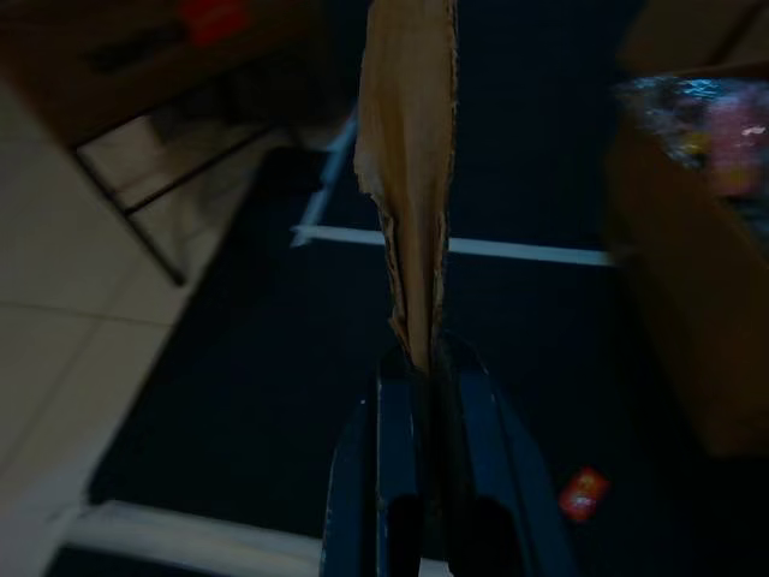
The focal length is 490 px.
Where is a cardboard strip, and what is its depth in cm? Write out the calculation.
Location: (409, 158)
Opposite edges: (358, 179), (448, 186)
Size in pixels = √((448 − 358)² + (186 − 179)²) = 90 px
True size ≈ 1.9 cm
Distance = focal length × true size ÷ size in pixels = 490 × 1.9 ÷ 90 = 10.3 cm
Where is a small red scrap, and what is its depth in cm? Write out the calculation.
Location: (583, 491)
Opposite edges: (568, 517), (598, 473)
Size in pixels = √((598 − 568)² + (517 − 473)²) = 53 px
True size ≈ 7.8 cm
Distance = focal length × true size ÷ size in pixels = 490 × 7.8 ÷ 53 = 72.1 cm
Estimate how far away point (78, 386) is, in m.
0.922
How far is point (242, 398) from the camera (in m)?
0.852
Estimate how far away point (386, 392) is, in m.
0.080
